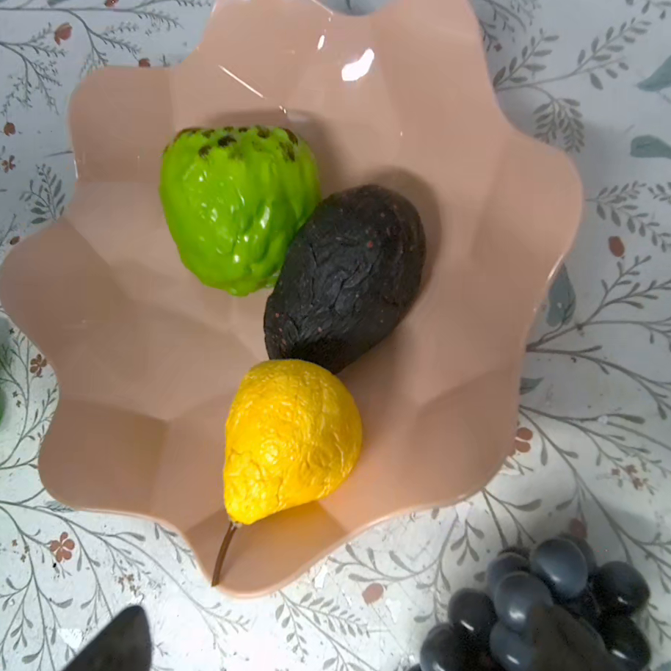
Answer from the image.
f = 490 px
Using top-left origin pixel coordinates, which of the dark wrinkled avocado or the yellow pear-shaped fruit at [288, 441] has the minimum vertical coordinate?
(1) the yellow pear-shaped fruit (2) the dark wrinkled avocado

(2) the dark wrinkled avocado

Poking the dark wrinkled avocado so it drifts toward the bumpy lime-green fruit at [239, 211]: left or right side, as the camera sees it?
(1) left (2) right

(2) right

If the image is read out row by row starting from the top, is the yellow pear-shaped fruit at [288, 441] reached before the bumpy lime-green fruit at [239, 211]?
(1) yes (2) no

(2) no

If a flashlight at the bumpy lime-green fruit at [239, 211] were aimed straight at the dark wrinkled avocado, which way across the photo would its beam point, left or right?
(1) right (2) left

(1) right

